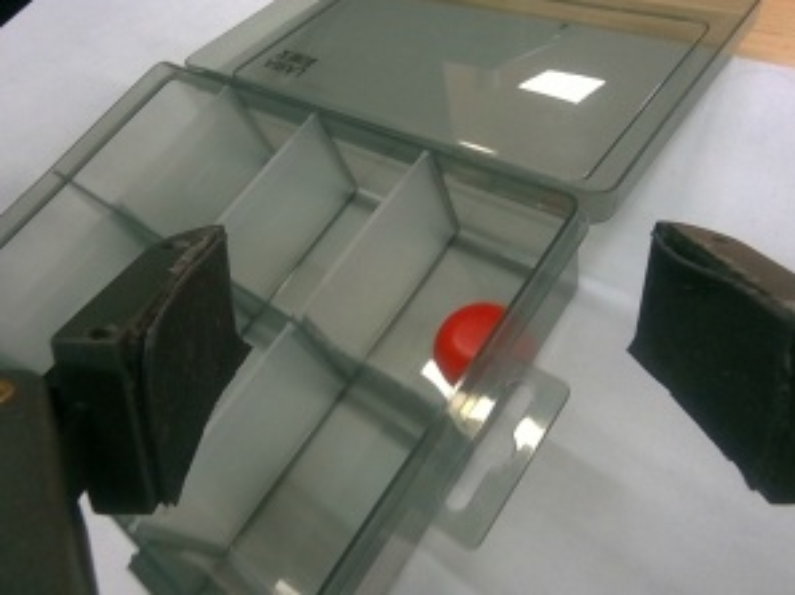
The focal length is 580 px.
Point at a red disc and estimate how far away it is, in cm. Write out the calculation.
Pixel: (469, 325)
Edges: (440, 368), (483, 303)
Size in pixels = √((483 − 440)² + (368 − 303)²) = 78 px
Real size ≈ 2.4 cm
Depth = focal length × real size / size in pixels = 580 × 2.4 / 78 = 17.8 cm
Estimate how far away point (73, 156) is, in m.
0.233
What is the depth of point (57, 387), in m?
0.069
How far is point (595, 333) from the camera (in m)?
0.173
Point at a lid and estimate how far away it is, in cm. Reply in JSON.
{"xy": [536, 65], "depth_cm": 23.8}
